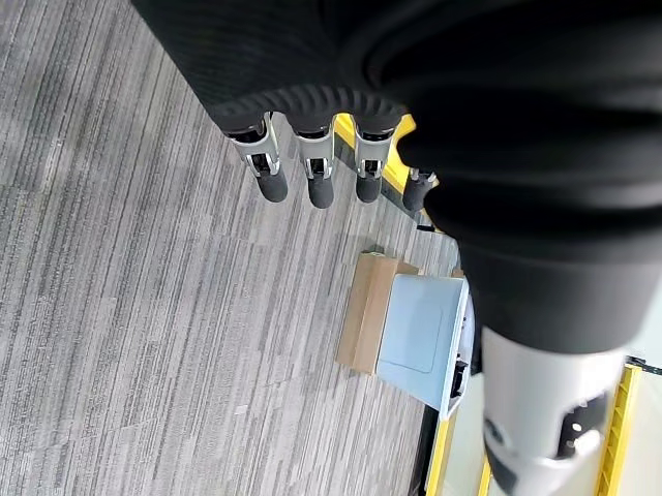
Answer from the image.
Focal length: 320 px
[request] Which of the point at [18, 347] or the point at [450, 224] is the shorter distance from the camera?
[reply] The point at [450, 224]
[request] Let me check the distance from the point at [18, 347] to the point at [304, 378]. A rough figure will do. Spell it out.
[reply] Sixty-nine centimetres
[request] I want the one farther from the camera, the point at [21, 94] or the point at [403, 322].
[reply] The point at [403, 322]
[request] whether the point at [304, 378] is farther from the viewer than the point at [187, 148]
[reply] Yes
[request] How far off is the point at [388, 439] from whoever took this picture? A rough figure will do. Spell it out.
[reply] One hundred sixty-two centimetres
